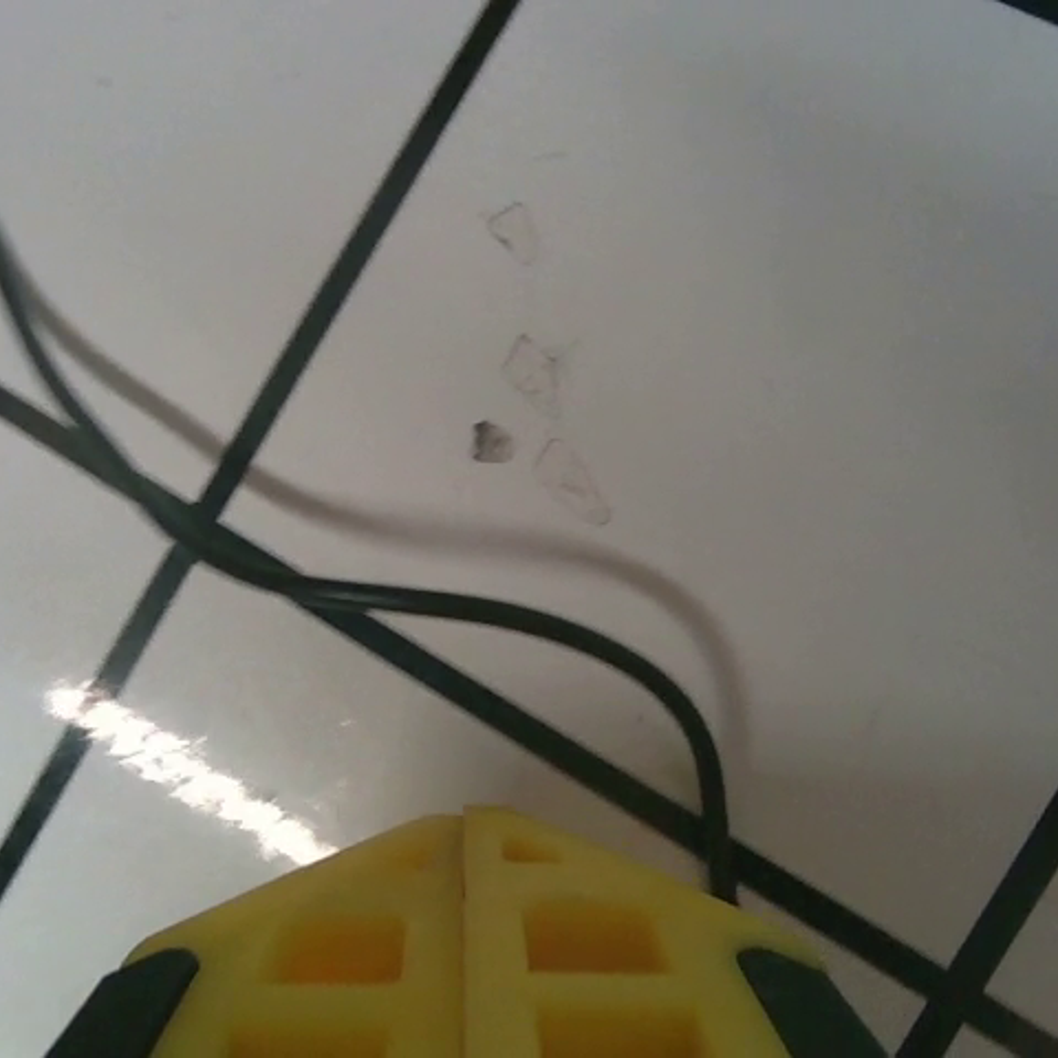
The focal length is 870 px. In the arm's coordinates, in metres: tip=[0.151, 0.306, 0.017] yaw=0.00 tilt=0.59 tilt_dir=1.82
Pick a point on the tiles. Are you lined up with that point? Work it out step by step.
Tiles: at (799, 289)
Going straight down, the gripper lands at: (473, 843)
Error right in the image ≈ 0.039 m
Error up in the image ≈ 0.062 m
Image right, in the arm's axes = (cos(yaw), sin(yaw)) = (cos(0.00), sin(0.00)) = (1.000, 0.000)
Image up, in the arm's axes = (-sin(yaw), cos(yaw)) = (0.000, 1.000)
Move = error right × image right + error up × image up = 0.039 × (1.000, 0.000) + 0.062 × (0.000, 1.000) = (0.039, 0.062) m
Target = tip + move = (0.151, 0.306) + (0.039, 0.062) = (0.190, 0.368) m
Distance to move = √(0.039² + 0.062²) = 0.073 m
Lined up (within 0.02 m)? 0.073 ≥ 0.02, so no
